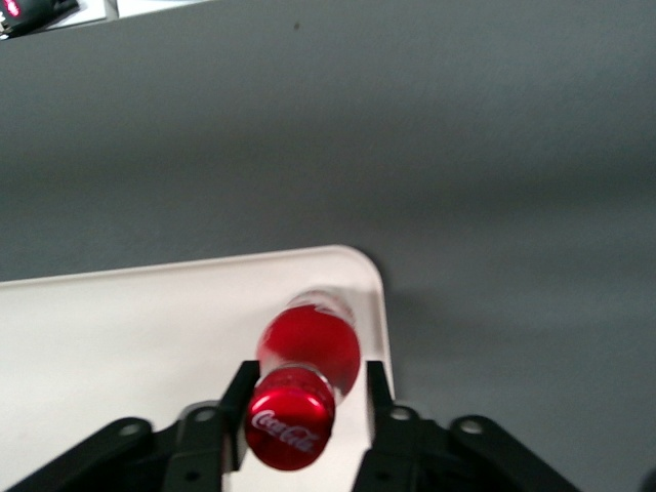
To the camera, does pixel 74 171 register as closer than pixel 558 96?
No

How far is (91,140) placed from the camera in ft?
1.01

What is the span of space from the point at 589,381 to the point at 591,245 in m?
0.10

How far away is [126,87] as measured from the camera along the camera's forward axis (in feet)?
1.00

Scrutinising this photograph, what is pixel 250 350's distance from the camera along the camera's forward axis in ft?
0.98

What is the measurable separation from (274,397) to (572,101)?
296 mm

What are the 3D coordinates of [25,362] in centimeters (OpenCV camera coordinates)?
(-24.4, 9.2, 31.1)

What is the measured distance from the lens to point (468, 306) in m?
0.29

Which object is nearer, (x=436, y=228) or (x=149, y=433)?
(x=149, y=433)

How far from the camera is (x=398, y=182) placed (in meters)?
0.29

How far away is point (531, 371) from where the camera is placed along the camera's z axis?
11.32 inches

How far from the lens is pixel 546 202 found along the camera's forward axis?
0.941 ft

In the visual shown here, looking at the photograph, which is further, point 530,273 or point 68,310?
point 68,310

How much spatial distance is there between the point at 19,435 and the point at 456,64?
1.455 ft

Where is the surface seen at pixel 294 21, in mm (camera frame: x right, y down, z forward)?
(-29, -170, 295)

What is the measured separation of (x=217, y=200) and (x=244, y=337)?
0.11 m

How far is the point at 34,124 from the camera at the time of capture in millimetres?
309

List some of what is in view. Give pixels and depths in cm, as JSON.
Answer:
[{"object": "bottle", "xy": [309, 342], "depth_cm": 16.8}]
